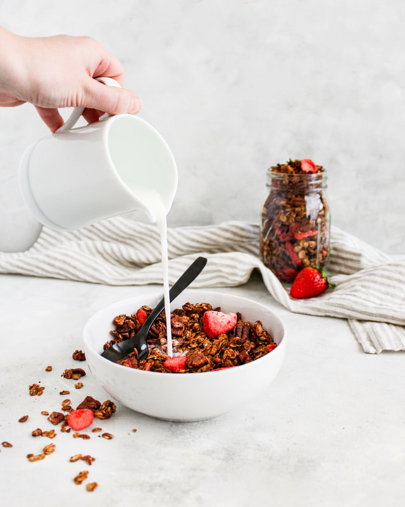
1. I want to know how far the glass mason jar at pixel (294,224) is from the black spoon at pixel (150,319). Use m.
About 0.246 m.
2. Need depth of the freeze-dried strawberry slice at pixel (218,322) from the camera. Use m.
0.659 m, roughly.
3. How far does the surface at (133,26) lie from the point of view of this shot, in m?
Around 0.919 m.
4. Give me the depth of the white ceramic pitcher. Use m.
Roughly 0.555 m.
